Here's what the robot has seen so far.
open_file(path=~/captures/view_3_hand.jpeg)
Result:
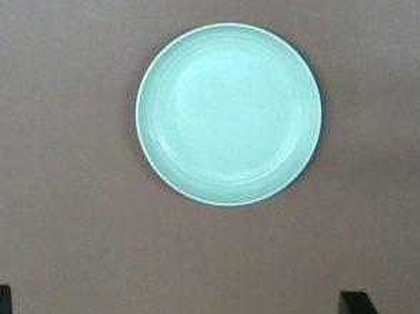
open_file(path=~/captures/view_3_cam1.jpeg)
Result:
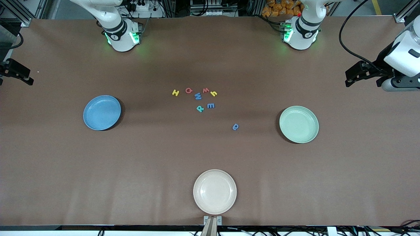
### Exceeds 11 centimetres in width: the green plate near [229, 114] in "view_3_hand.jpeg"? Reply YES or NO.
YES

